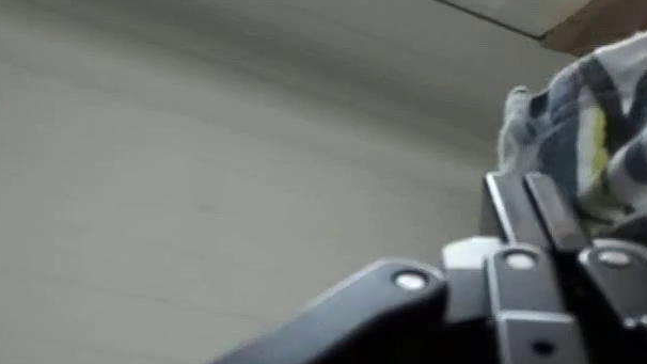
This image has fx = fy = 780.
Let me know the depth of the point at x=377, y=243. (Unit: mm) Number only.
1380

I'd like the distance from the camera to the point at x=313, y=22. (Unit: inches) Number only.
54.6

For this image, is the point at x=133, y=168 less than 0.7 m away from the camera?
No

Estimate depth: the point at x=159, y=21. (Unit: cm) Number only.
131.7

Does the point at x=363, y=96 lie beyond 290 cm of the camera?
No

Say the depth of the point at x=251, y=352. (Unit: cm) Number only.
10.4

